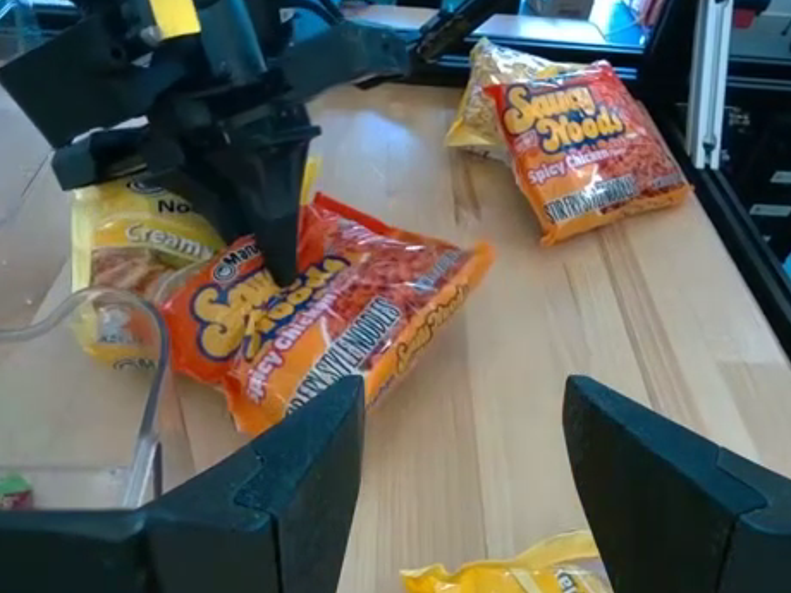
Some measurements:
how far forward must the claw go to be level with the lime chili shrimp packet at (595,165)
(A) 0.582 m
(B) 0.276 m
B

Relative to my gripper, is the lime chili shrimp packet at (595,165) on the left or the right?
(A) right
(B) left
A

how far is the lime chili shrimp packet at (595,165) off the gripper line vertically in the hand cam
up: 0.014 m

